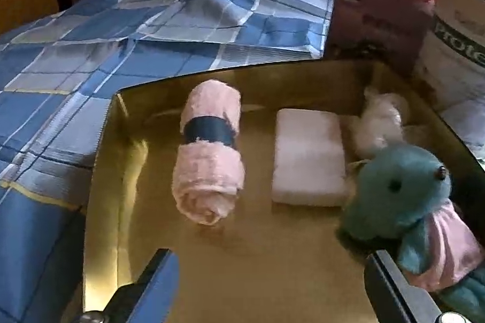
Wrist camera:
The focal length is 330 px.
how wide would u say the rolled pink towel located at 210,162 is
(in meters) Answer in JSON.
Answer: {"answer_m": 0.048}
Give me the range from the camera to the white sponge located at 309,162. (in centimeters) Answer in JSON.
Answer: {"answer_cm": 25.6}
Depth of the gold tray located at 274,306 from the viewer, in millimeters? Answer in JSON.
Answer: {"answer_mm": 197}
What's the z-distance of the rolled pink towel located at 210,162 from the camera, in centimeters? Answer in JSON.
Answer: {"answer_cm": 22.7}
